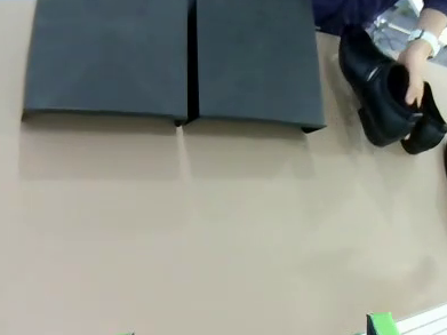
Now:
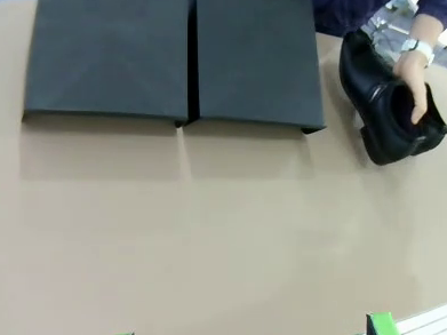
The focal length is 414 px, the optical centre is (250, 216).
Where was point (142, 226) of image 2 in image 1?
[141, 226]
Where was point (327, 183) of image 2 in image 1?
[327, 182]
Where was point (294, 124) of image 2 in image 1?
[294, 122]
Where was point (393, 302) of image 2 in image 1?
[393, 301]
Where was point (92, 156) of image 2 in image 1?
[91, 155]
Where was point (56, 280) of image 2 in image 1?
[56, 280]
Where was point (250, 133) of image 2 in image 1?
[250, 132]
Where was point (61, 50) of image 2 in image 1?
[60, 50]
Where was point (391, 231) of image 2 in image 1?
[391, 230]
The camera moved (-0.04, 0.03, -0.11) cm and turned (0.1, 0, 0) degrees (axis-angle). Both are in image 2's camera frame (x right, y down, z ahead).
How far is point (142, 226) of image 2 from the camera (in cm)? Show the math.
In image 1: (141, 226)
Lens distortion: small
With the camera's turn undone = (141, 226) rotated by (-0.1, 0, 0) degrees = (141, 227)
Disparity in x = 141 - 142 = -1 px, too small to triangulate
Depth by eye ≈ 52.6 cm
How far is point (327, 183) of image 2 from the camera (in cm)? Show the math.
In image 1: (327, 182)
Lens distortion: small
With the camera's turn undone = (327, 182) rotated by (-0.1, 0, 0) degrees = (327, 183)
Disparity in x = 327 - 327 = 0 px, too small to triangulate
Depth by eye ≈ 69.1 cm
